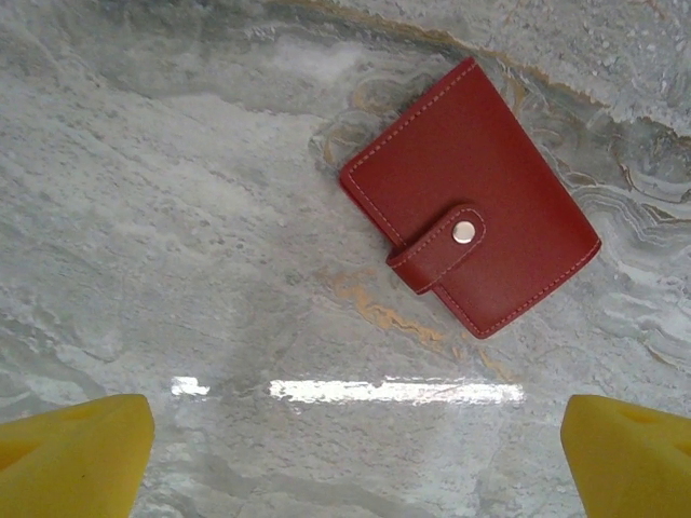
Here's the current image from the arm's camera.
Input: sideways move needed to align with the silver snap at (464, 231)?
[A] left by 5 cm
[B] right by 5 cm
Output: B
Input: What's the distance from the claw tips to the card holder at (486, 229)?
[A] 21 cm
[B] 12 cm
Output: B
Input: Tell me how much farther the gripper must advance to line up with the silver snap at (464, 231).
[A] 15 cm
[B] 34 cm
[C] 10 cm
[D] 22 cm
Output: C
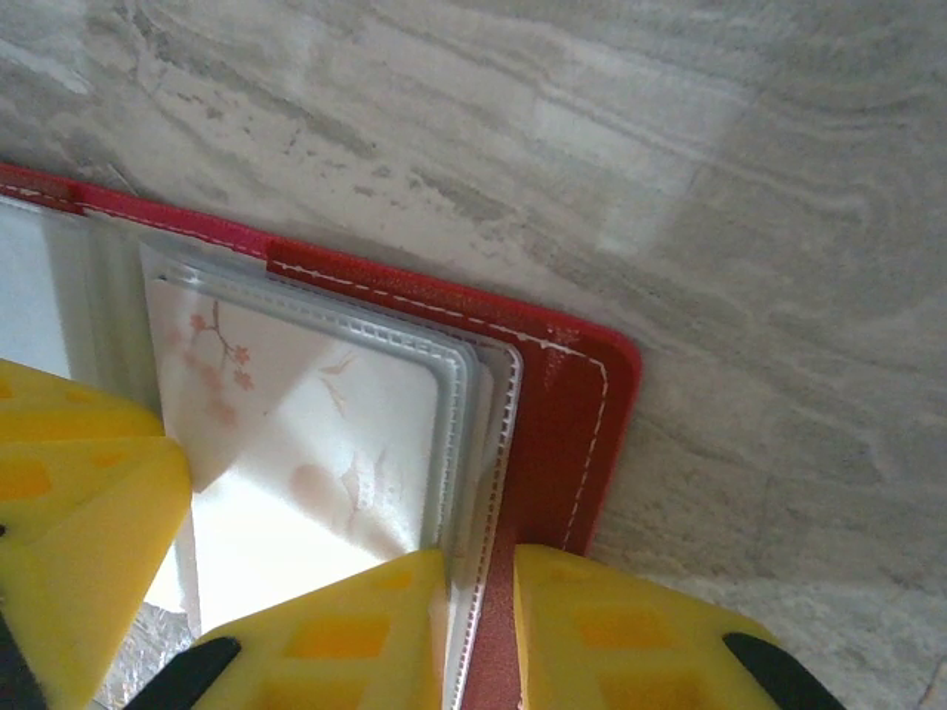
Input: What's the distance from the claw tips to the red cover at (580, 366)?
[A] 4 cm
[B] 7 cm
[C] 18 cm
[D] 11 cm
Output: A
